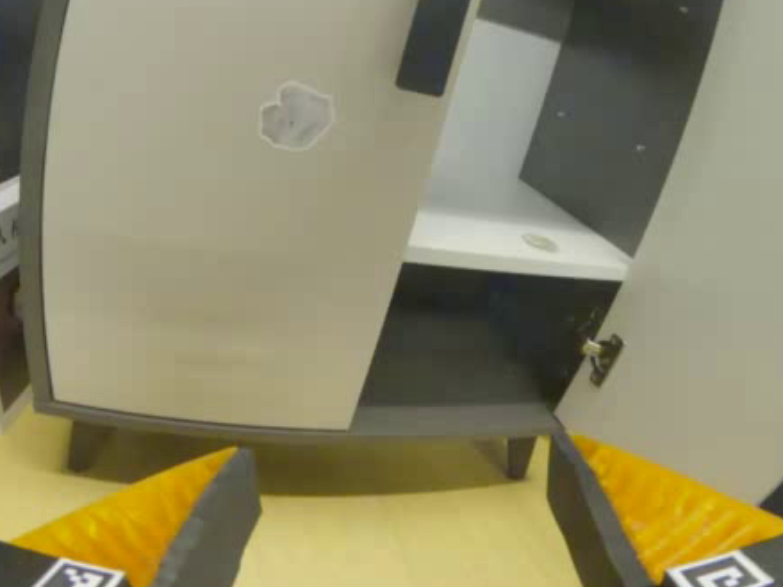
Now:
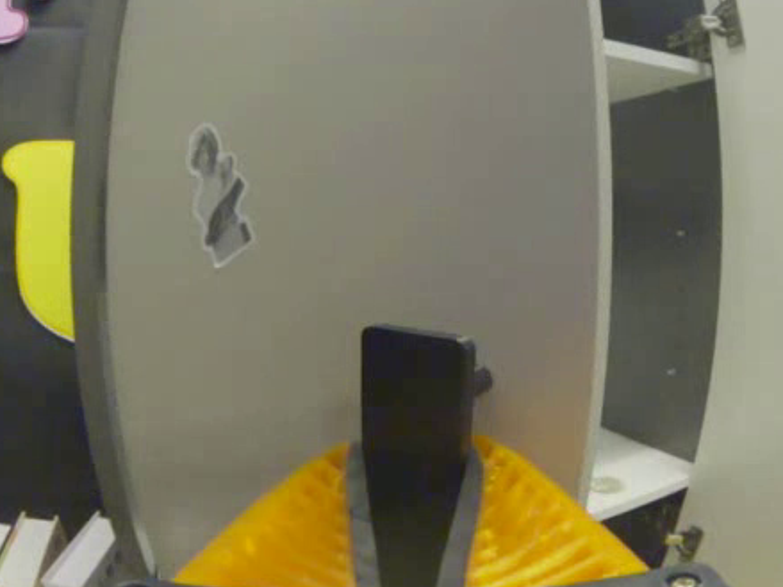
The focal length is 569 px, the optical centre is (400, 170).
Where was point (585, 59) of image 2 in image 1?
out of view
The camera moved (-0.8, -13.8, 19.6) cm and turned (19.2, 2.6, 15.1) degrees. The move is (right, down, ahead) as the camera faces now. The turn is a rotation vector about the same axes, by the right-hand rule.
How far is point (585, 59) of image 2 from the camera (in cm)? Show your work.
Match in image 1: out of view, so can't triangulate
Estimated depth: about 13.2 cm
